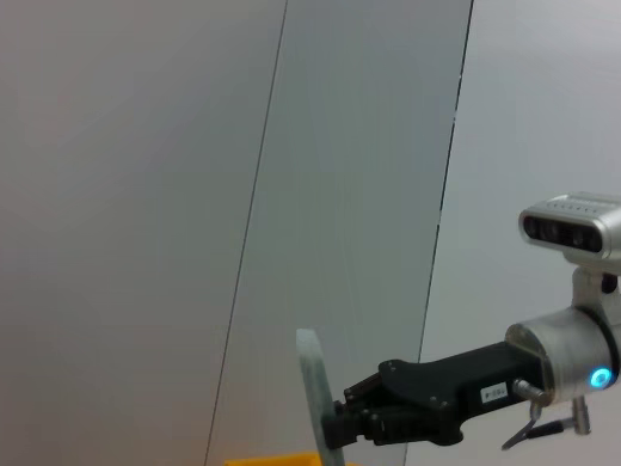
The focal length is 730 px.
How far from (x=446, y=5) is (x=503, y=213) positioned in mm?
291

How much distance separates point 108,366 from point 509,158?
639 millimetres

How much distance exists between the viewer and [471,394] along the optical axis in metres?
0.47

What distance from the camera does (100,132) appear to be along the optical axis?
54.9 cm

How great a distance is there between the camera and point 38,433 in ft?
1.72

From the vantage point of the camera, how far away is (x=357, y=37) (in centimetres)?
82.8

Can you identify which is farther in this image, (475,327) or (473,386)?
(475,327)

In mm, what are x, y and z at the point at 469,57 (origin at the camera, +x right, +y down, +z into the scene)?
(226, -249, 1052)

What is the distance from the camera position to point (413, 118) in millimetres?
948

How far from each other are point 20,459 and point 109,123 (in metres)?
0.25

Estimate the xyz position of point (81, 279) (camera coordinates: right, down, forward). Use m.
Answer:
(-0.173, 0.035, 0.545)

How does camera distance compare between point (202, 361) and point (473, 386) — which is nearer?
point (473, 386)

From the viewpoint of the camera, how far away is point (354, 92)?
83.0cm

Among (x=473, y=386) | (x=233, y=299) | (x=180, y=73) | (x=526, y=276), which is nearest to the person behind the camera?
(x=473, y=386)

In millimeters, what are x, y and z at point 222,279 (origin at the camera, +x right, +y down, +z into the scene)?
(-82, 43, 673)

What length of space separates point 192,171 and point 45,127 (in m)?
0.15

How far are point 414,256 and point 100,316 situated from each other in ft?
1.71

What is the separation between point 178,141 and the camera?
0.61 m

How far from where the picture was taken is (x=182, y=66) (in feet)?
2.00

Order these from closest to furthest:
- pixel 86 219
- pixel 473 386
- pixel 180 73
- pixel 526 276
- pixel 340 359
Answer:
pixel 473 386 < pixel 86 219 < pixel 180 73 < pixel 340 359 < pixel 526 276

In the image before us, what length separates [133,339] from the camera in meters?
0.59

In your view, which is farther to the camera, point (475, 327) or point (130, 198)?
point (475, 327)

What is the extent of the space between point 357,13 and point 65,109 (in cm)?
41.2
